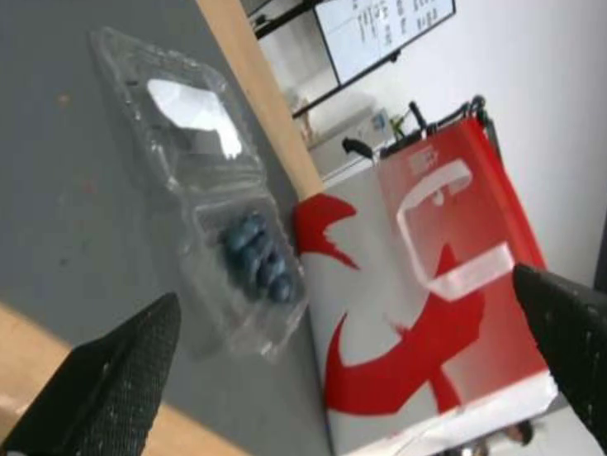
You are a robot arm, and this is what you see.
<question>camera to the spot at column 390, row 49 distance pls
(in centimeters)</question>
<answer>The distance between the lens and the spot at column 390, row 49 is 286.0 cm.</answer>
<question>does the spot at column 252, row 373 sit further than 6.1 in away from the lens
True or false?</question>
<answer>True.</answer>
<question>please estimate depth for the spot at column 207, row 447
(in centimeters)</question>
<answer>The spot at column 207, row 447 is at a depth of 26.6 cm.</answer>
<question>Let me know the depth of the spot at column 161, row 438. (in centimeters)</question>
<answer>Looking through the camera, the spot at column 161, row 438 is about 23.0 cm away.</answer>
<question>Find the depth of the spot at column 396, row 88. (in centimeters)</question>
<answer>From the viewpoint of this photo, the spot at column 396, row 88 is 317.8 cm away.</answer>
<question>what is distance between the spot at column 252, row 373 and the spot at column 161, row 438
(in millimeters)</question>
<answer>From the spot at column 252, row 373 to the spot at column 161, row 438 it is 132 mm.</answer>
